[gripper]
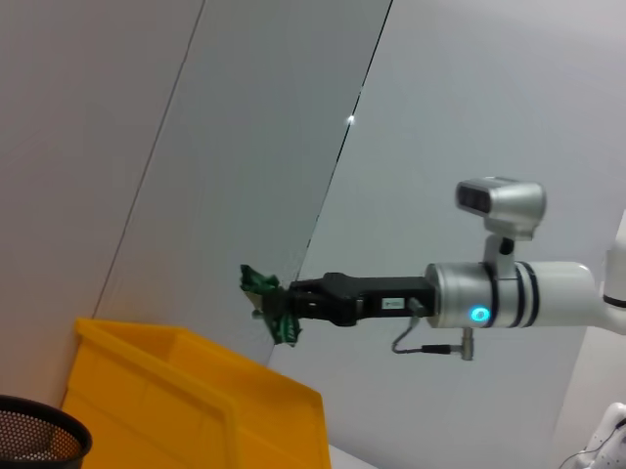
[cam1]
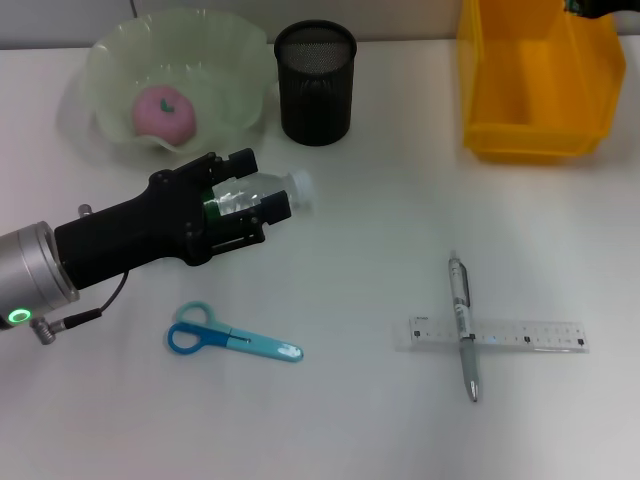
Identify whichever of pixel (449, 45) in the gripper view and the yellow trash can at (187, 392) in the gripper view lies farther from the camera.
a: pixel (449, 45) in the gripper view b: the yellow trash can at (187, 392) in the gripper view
a
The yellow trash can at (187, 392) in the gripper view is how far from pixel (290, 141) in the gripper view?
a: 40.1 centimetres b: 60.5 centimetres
a
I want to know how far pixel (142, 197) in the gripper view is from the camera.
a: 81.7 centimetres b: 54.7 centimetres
b
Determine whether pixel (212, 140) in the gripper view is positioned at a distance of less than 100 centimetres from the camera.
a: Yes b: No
a
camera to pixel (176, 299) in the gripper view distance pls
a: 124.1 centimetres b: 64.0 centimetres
b
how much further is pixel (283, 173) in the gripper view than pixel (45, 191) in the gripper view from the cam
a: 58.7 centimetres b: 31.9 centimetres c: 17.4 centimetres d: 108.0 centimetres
b
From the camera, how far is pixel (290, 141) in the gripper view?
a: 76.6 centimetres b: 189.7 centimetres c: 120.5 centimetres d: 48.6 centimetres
a
